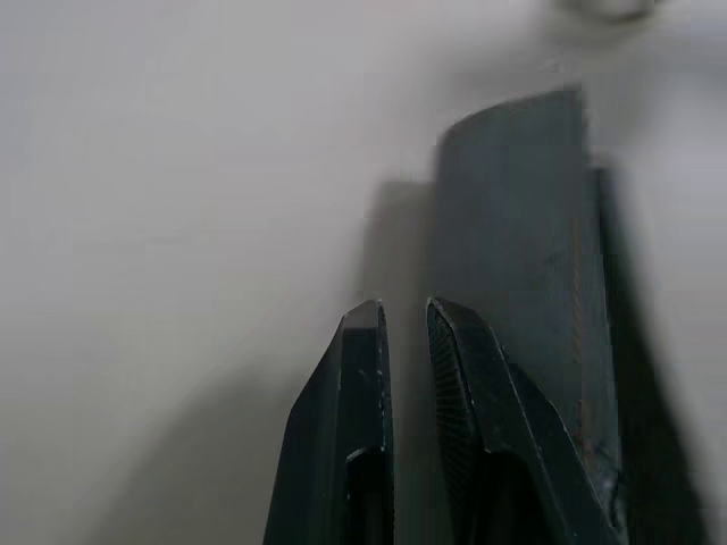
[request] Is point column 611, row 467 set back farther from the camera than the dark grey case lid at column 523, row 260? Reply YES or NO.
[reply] NO
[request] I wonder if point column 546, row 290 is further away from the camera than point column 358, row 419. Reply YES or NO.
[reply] YES
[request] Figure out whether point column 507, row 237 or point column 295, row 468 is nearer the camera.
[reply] point column 295, row 468
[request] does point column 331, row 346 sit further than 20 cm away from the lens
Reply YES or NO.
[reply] NO
